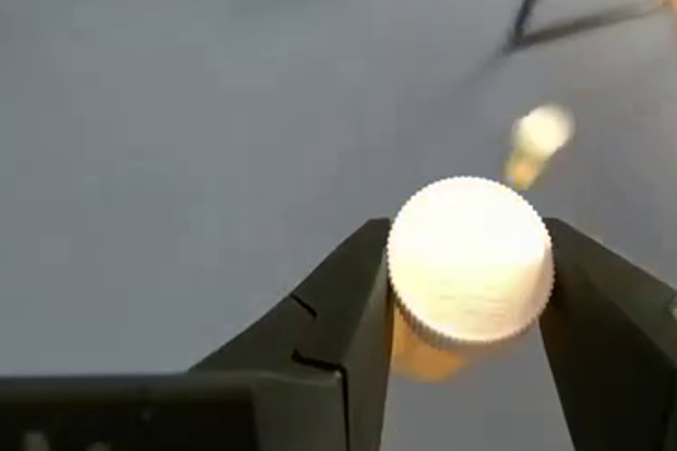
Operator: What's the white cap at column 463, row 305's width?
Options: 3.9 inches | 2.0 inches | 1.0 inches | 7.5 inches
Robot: 1.0 inches
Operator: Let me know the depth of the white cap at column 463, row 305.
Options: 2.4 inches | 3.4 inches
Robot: 3.4 inches
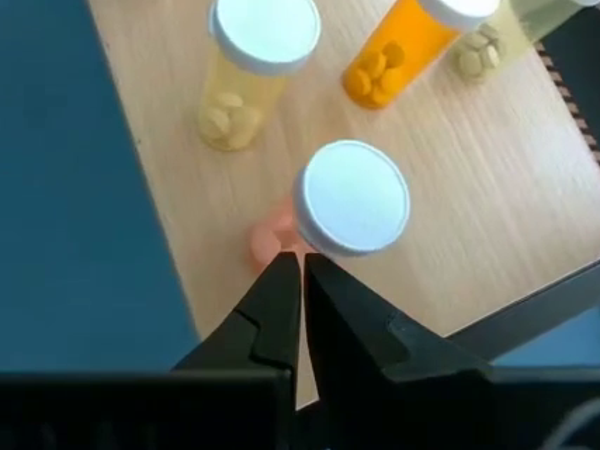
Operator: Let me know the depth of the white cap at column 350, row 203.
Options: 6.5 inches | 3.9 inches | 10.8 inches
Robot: 3.9 inches
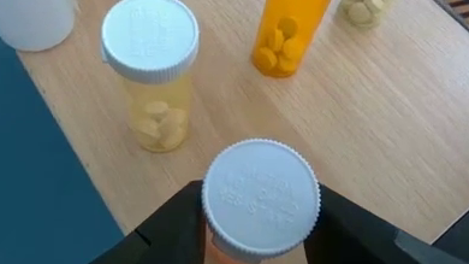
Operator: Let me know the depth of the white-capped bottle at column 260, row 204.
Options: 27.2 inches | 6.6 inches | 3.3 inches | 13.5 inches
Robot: 3.3 inches
